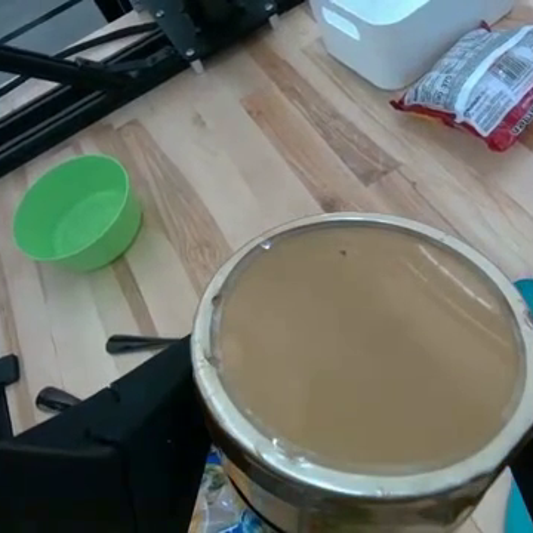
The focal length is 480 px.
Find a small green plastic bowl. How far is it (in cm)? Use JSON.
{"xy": [77, 216], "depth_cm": 49.0}
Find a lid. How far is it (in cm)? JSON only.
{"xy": [366, 348], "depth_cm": 8.2}
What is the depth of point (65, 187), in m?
0.486
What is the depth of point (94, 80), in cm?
53.5
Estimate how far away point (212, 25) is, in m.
0.566
